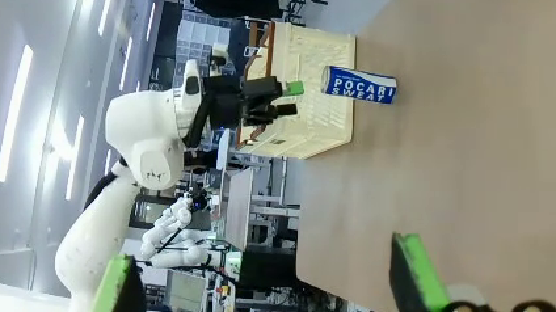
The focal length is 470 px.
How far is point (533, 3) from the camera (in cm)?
49.0
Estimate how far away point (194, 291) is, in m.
3.42
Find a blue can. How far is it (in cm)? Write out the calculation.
Position in the image: (349, 83)
Endpoints: (323, 78), (397, 92)
Span in pixels = √((397 − 323)² + (92 − 78)²) = 75 px
Physical span ≈ 14.1 cm
Depth = focal length × physical span ÷ span in pixels = 470 × 14.1 ÷ 75 = 88.4 cm
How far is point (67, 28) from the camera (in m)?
4.05
